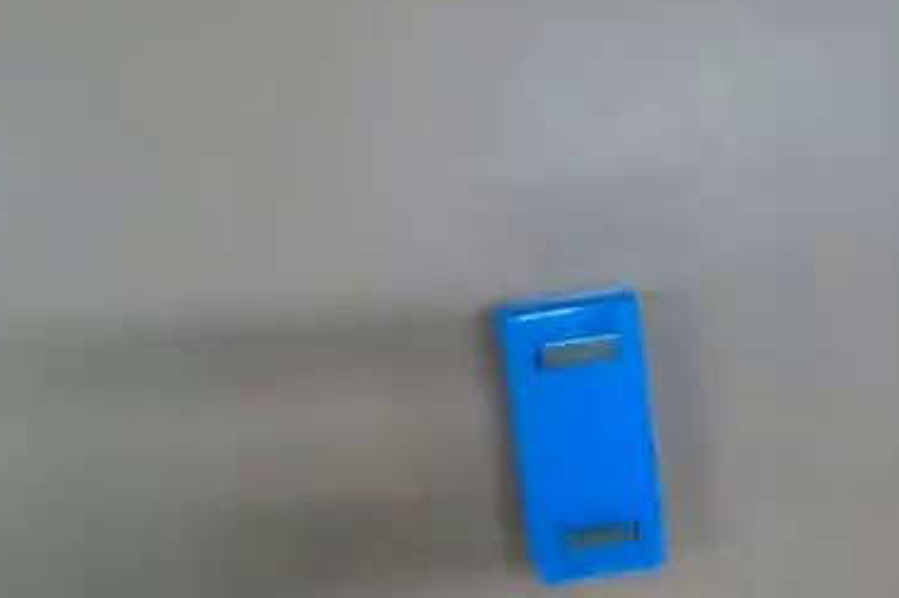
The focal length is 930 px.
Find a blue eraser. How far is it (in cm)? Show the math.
Pixel: (582, 435)
Opposite edges: (567, 299), (601, 578)
Span in the image = √((601 - 567)² + (578 - 299)²) = 281 px
Physical span ≈ 11.3 cm
Distance from the camera = focal length · physical span / span in the image = 930 · 11.3 / 281 = 37.4 cm
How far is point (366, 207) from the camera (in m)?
0.374
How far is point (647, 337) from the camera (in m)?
0.385
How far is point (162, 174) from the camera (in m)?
0.367
